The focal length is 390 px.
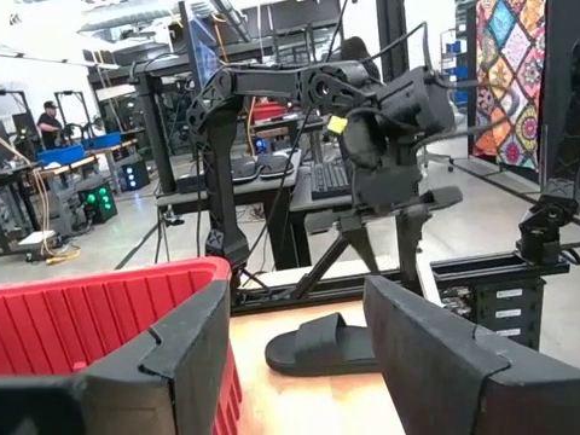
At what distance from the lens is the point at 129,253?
349.3 centimetres

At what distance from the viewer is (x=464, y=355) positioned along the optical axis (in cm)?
6.4

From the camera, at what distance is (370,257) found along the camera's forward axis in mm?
488

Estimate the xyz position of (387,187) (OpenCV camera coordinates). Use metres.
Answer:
(0.108, -0.033, 0.450)

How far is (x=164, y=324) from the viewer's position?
7.4 cm

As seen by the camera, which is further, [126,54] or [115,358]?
[126,54]

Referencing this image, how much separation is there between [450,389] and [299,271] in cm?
82.5

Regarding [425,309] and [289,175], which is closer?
[425,309]

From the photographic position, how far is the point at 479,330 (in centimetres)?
7.3

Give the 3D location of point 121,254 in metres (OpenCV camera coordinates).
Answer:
(-1.567, 0.341, 3.503)

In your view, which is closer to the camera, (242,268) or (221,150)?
(221,150)

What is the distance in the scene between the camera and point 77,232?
14.098 ft

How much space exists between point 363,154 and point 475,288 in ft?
1.476

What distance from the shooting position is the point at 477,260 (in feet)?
2.624

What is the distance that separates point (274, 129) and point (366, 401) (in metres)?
3.062

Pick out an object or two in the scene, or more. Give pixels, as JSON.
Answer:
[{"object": "person", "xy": [51, 121]}]

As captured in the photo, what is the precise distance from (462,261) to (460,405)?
0.802m

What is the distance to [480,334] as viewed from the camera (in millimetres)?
72
